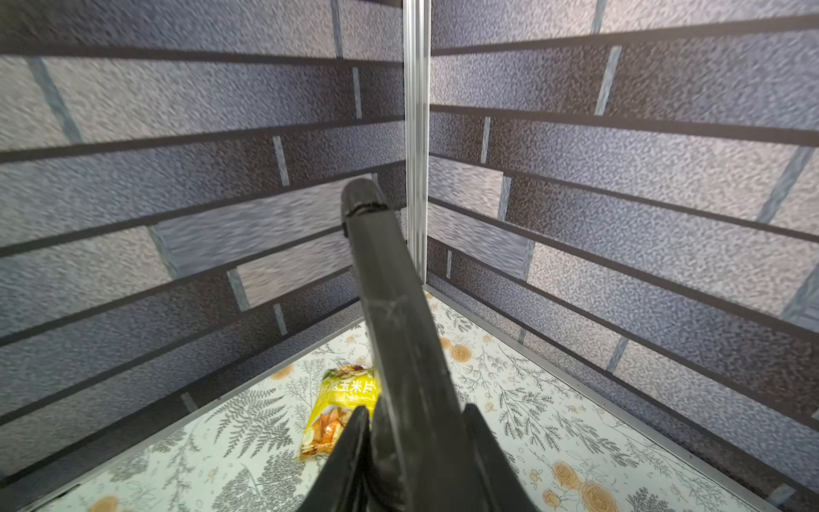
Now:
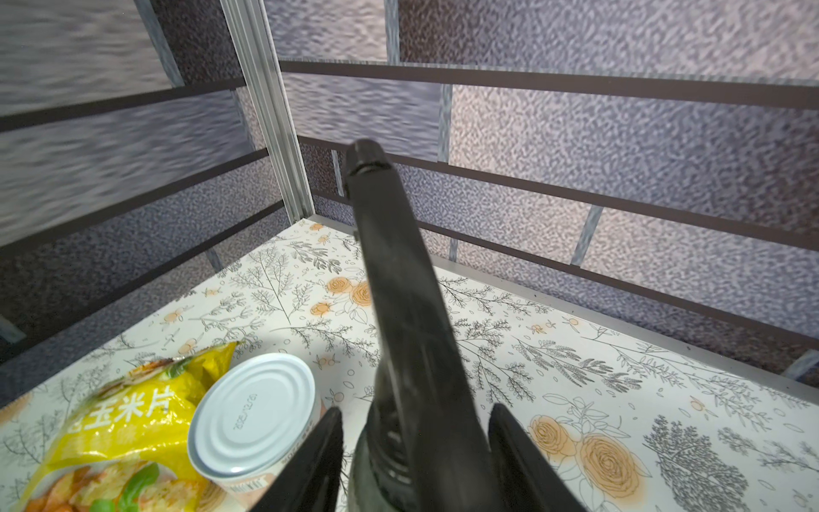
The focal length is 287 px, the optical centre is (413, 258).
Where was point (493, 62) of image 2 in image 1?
[562, 239]
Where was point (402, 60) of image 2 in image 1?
[506, 220]
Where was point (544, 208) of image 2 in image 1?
[588, 328]
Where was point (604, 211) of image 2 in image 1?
[630, 342]
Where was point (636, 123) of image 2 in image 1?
[649, 296]
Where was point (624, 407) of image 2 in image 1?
[620, 475]
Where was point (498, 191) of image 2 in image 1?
[558, 308]
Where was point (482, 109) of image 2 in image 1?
[553, 259]
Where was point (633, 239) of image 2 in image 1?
[650, 365]
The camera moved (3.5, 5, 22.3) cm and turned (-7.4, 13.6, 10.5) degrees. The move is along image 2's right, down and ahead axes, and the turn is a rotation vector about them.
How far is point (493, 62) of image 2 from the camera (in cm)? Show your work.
Match in image 1: (562, 239)
Lens distortion: small, but non-square pixels can throw off triangulation
Depth ≈ 27.4 cm
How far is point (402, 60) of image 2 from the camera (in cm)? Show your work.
Match in image 1: (506, 220)
Lens distortion: small, but non-square pixels can throw off triangulation
Depth ≈ 31.4 cm
